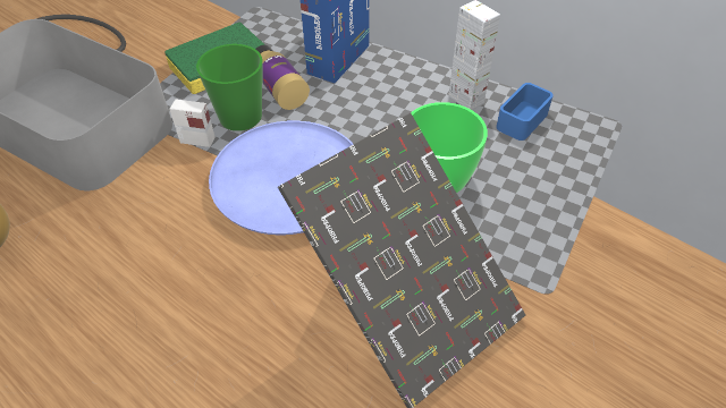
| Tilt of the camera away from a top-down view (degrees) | 41 |
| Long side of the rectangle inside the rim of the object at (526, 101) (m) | 0.061 |
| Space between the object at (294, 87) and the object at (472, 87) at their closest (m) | 0.175 |
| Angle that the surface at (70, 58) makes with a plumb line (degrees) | 0 |
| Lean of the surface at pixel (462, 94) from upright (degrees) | 0 |
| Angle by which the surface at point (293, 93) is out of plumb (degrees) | 0 |
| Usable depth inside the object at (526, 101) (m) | 0.027 |
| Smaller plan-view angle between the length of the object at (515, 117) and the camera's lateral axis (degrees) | 51 |
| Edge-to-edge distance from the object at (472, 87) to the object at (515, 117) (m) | 0.033 |
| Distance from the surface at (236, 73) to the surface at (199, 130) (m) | 0.091 |
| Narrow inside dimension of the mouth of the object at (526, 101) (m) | 0.033 |
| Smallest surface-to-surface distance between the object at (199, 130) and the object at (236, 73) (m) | 0.012 |
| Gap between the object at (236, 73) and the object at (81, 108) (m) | 0.046 |
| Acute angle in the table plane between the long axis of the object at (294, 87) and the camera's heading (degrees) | 30 |
